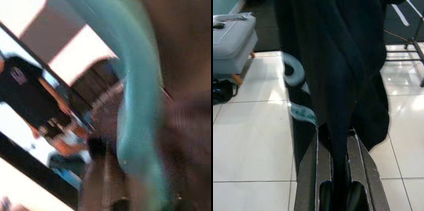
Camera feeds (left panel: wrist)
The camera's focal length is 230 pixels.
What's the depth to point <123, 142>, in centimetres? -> 7.0cm
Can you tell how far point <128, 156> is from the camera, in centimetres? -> 7.0cm
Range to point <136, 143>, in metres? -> 0.069m
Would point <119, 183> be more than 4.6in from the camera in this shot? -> No
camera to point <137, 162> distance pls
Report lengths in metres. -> 0.069m
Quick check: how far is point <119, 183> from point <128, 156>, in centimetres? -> 0.9cm
